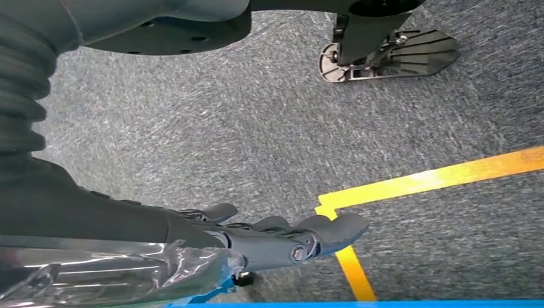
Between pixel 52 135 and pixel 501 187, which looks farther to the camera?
pixel 52 135

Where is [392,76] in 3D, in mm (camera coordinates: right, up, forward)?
(245, 165, 556)

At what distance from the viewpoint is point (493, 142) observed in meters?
0.504

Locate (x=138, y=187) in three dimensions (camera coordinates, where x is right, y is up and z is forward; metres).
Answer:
(-0.449, -0.102, 0.930)

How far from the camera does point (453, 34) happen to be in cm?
51.3

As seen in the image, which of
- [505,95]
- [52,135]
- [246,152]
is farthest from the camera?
[52,135]

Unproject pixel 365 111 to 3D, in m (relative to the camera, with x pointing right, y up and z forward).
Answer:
(0.205, 0.100, 0.596)

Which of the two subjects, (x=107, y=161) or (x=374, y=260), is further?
(x=107, y=161)

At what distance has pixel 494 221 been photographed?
517 millimetres

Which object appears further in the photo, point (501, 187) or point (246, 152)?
point (246, 152)

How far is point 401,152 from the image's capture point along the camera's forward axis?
22.57 inches

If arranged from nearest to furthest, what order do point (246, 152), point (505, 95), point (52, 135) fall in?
point (505, 95), point (246, 152), point (52, 135)

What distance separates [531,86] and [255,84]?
546mm

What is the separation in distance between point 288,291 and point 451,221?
1.423 ft

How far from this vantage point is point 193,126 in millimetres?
803

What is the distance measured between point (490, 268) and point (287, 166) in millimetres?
459

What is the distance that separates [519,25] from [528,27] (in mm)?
14

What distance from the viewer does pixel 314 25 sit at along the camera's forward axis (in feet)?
2.043

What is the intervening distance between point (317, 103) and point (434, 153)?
265 mm

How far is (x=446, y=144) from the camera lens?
53.7 centimetres

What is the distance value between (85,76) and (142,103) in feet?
1.040

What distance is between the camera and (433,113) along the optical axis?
541mm

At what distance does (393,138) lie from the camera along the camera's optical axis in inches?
22.71
